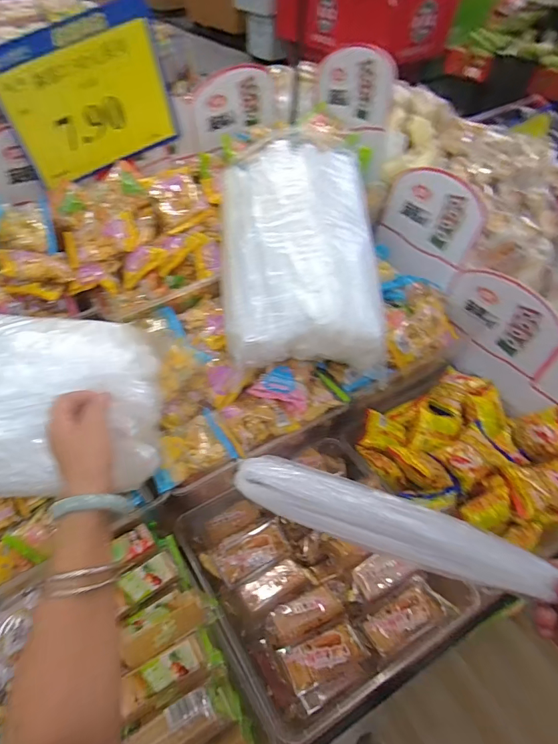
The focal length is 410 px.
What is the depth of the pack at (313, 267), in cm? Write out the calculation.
Edges: (287, 136), (311, 360)
Real size ≈ 31.4 cm
Apparent size = √((311 − 287)² + (360 − 136)²) = 225 px
Depth = focal length × real size / apparent size = 410 × 31.4 / 225 = 57.2 cm
